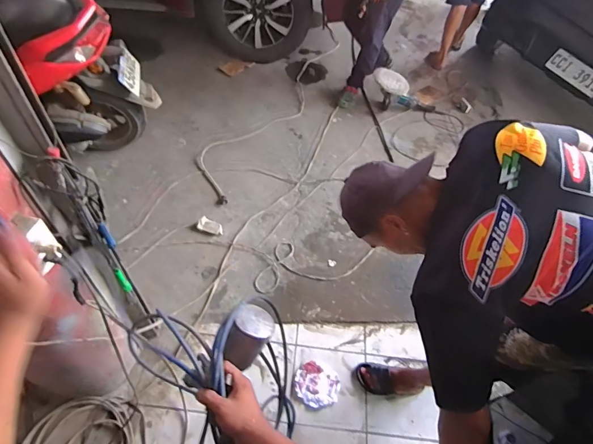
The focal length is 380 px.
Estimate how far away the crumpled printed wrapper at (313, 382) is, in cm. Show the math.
Edges: (315, 360), (315, 410)
Physical span ≈ 20.9 cm
Span in the image = 410 − 360 = 50 px
Distance from the camera = focal length × physical span ÷ span in the image = 380 × 20.9 ÷ 50 = 158.8 cm
